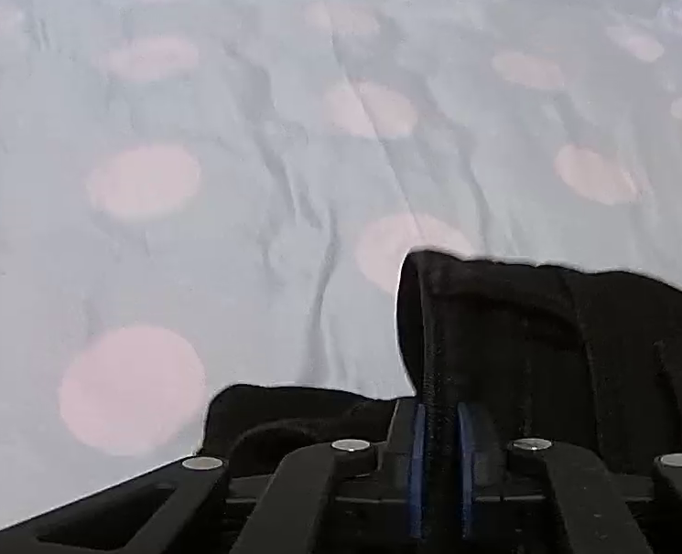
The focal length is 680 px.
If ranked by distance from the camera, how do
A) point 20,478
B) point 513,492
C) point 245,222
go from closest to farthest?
point 513,492, point 20,478, point 245,222

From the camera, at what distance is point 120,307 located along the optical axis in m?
0.348

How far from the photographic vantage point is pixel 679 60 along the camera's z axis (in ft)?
2.164

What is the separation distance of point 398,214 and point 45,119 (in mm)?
257

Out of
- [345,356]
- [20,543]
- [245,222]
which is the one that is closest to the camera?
[20,543]

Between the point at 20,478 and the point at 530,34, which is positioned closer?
the point at 20,478

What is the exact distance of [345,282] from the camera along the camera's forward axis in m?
0.381

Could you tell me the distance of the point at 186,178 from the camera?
1.378ft

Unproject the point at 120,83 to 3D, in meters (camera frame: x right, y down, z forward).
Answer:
(-0.169, -0.142, 0.483)

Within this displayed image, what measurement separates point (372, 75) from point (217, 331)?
0.920 feet

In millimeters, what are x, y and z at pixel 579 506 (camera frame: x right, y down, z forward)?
(30, 30, 80)

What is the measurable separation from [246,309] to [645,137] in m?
0.379

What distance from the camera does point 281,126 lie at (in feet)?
1.540

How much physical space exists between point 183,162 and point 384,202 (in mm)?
132

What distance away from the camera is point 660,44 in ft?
2.232

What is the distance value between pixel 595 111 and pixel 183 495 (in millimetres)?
547

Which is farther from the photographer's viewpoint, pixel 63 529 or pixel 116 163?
pixel 116 163

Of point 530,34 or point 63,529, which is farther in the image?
point 530,34

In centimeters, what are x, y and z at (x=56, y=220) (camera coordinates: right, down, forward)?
(-17.0, -3.2, 38.2)

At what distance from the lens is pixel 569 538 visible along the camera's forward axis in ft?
0.237

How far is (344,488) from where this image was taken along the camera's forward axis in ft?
0.329

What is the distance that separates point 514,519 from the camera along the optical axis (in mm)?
95

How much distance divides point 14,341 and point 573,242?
1.125 ft
